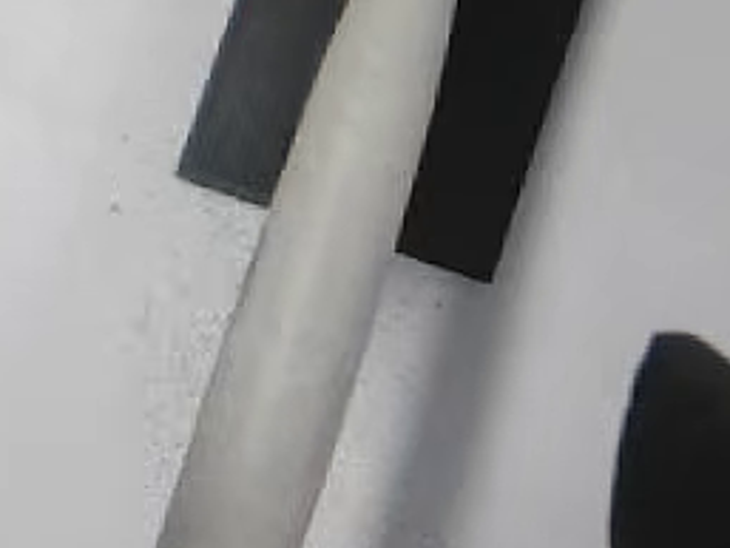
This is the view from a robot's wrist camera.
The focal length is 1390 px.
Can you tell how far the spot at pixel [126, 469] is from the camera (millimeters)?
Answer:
327
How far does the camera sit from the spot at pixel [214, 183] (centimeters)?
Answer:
32.3
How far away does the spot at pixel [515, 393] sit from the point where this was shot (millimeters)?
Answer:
329
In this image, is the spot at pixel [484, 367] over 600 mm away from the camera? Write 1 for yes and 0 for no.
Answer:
0
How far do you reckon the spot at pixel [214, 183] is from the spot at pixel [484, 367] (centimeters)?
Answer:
7.6
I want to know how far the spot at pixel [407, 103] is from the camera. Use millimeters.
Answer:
186
